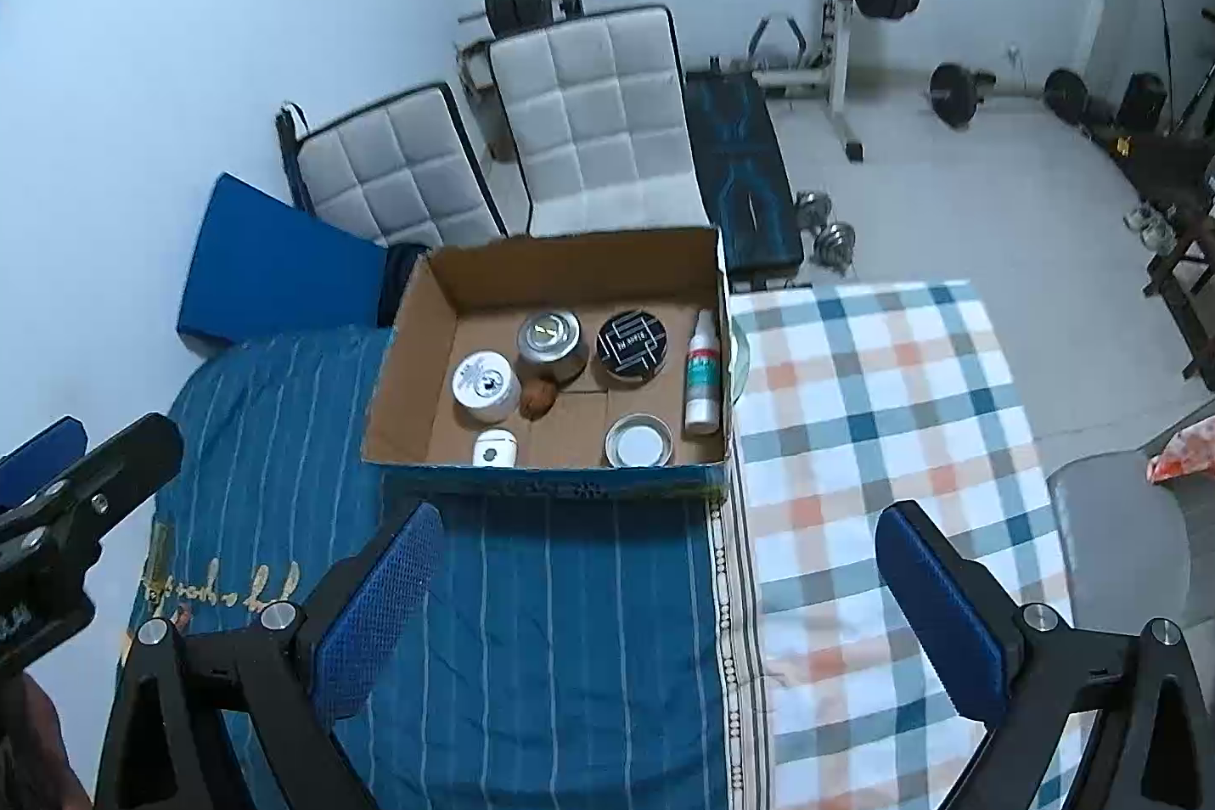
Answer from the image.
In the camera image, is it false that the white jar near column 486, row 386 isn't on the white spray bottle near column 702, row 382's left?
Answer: yes
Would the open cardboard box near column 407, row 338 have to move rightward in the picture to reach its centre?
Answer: yes
